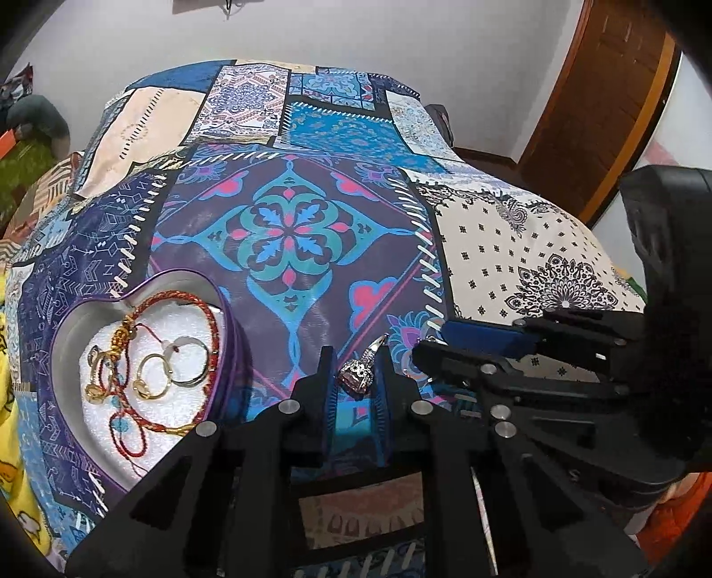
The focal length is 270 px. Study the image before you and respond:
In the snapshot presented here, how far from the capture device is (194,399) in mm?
79

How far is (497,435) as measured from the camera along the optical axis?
0.06 metres

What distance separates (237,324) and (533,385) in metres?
0.13

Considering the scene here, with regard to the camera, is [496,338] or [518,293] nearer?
[496,338]

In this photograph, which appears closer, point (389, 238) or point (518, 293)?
point (389, 238)

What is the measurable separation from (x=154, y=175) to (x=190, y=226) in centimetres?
8.4

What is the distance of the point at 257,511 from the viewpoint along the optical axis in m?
0.04

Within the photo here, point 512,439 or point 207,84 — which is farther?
point 207,84

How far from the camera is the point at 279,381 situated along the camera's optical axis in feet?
0.38

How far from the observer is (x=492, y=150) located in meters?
1.69

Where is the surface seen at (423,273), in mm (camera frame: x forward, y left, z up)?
(172, -42, 9)

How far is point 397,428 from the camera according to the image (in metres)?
0.07

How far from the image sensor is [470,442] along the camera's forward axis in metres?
0.06

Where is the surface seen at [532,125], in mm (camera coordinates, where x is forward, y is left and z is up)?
(1437, -1290, 1186)

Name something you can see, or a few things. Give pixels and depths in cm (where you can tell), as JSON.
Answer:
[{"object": "patchwork bedspread", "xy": [289, 236], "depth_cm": 15.8}, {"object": "purple heart-shaped box", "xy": [71, 320]}, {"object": "wooden door", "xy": [596, 111]}]

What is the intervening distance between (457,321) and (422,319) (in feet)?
0.07

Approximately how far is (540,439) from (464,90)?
1.78m

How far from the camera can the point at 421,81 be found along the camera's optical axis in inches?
45.15
